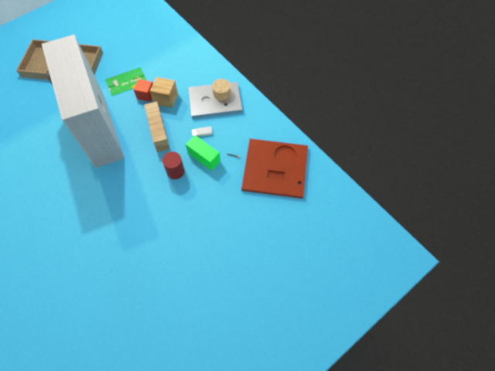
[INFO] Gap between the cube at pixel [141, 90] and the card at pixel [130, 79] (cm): 0.8
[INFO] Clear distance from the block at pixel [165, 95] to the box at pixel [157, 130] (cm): 1.8
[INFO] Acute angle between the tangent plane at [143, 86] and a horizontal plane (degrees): 0
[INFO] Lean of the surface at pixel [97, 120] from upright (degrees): 0
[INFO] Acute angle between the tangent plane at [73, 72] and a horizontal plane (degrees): 0
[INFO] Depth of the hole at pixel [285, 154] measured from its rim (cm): 0.6
